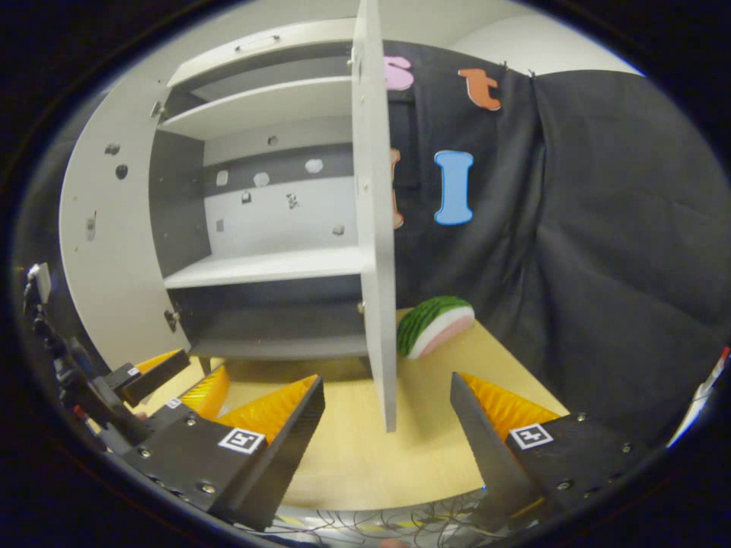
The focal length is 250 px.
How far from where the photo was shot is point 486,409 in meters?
0.09

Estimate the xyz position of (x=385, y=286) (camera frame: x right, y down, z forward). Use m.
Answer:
(0.016, 0.012, 0.196)

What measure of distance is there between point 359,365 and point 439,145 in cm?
76.0

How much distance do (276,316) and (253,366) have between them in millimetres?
173

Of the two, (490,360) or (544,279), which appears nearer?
(490,360)

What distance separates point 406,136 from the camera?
626 millimetres

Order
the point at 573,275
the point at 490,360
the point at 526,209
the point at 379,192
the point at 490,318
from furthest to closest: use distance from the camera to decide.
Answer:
the point at 490,318
the point at 526,209
the point at 573,275
the point at 490,360
the point at 379,192

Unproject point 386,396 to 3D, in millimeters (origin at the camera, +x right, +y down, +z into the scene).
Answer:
(21, 153, 238)

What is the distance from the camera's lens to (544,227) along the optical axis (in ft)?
2.29

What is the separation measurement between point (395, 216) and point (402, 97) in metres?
0.47

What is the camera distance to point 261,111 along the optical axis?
0.44m

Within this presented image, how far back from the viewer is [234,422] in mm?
81

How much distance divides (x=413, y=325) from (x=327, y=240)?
35.2cm

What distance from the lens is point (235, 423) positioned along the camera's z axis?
80 millimetres

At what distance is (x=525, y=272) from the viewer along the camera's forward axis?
0.78 metres

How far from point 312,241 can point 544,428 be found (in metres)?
0.68

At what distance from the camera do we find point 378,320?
0.21 m

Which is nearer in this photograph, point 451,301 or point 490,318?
point 451,301

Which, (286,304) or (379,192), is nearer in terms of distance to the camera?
(379,192)

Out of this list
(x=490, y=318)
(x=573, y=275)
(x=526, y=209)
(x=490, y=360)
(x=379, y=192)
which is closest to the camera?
(x=379, y=192)

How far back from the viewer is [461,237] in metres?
0.74

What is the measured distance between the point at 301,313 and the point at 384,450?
0.45 m

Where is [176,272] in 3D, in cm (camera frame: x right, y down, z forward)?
(-46.4, -0.9, 46.0)
